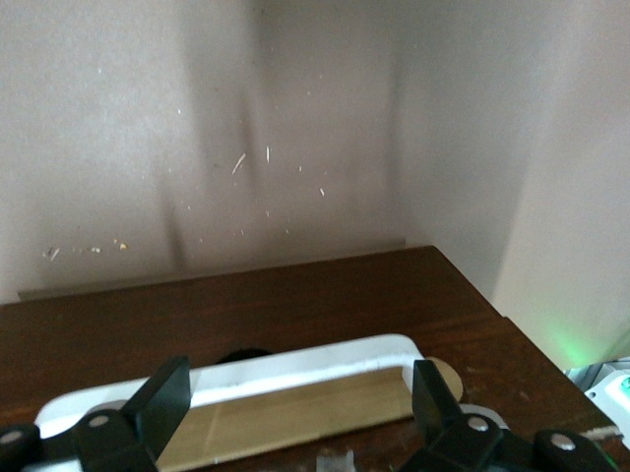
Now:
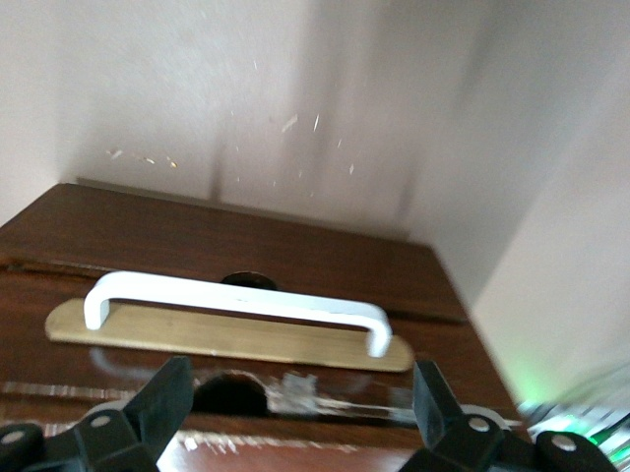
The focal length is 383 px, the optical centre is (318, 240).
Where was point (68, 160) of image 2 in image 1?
[0, 278]
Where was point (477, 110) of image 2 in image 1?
[439, 87]
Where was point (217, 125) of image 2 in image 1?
[157, 189]
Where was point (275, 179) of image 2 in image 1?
[241, 227]
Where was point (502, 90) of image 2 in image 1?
[459, 58]
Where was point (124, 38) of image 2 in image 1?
[17, 124]
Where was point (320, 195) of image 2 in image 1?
[296, 228]
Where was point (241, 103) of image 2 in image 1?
[177, 157]
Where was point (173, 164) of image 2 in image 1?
[123, 245]
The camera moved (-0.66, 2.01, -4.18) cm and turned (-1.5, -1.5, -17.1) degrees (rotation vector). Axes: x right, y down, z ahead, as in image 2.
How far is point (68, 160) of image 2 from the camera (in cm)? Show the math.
Same point in image 1: (0, 278)
Lens distortion: small
Corrected for the turn = (0, 278) rotated by (1.5, 1.5, 17.1) degrees = (20, 176)
Disparity in x = 20 - 68 = -48 px
Pixels from centre = 20 - 318 = -298 px
Depth = (focal length × move right - pixels from centre × move ahead) / disparity = (383 × (-0.66) - (-298) × (-4.18)) / (-48) = (-252.78 - 1245.64) / (-48) = -1498.42 / (-48) = 31.2 cm
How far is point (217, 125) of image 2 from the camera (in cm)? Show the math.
Same point in image 1: (157, 189)
Lens distortion: small
Corrected for the turn = (157, 189) rotated by (1.5, 1.5, 17.1) degrees = (191, 136)
Disparity in x = 191 - 217 = -26 px
Pixels from centre = 191 - 318 = -127 px
Depth = (focal length × move right - pixels from centre × move ahead) / disparity = (383 × (-0.66) - (-127) × (-4.18)) / (-26) = (-252.78 - 530.86) / (-26) = -783.64 / (-26) = 30.1 cm
